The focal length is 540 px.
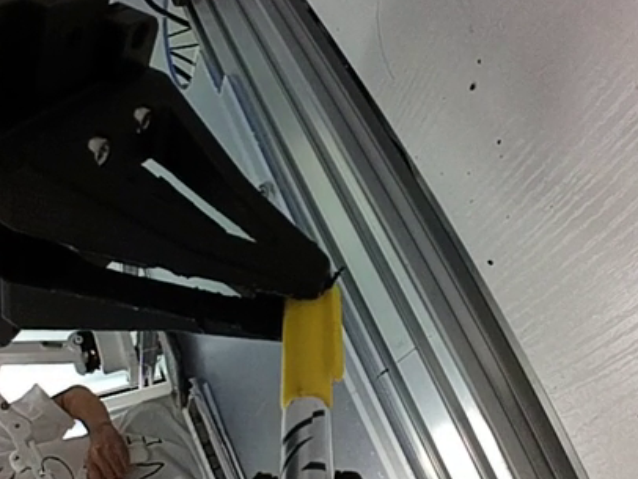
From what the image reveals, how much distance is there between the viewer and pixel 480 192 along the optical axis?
18.6 cm

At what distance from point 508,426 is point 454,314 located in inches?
1.89

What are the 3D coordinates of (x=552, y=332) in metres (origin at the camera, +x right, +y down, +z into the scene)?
(0.078, 0.031, 0.169)

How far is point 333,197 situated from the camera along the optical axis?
0.26 m

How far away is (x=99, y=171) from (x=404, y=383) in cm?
16.7

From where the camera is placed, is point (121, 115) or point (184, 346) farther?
point (184, 346)

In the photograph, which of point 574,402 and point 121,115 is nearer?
point 121,115

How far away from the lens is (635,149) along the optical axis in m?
0.13

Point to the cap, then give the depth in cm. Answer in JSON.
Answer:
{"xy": [311, 344], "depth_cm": 12.3}

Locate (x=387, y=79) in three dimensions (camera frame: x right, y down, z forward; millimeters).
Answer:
(29, -67, 218)

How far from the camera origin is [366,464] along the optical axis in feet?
0.90

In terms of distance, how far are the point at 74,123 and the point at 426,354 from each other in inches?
6.36

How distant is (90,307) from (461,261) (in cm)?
13.7

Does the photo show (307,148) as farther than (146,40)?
Yes

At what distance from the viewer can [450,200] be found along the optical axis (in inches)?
7.92

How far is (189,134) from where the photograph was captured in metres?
0.14

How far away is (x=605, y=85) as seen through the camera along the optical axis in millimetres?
132

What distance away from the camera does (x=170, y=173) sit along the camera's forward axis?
146mm
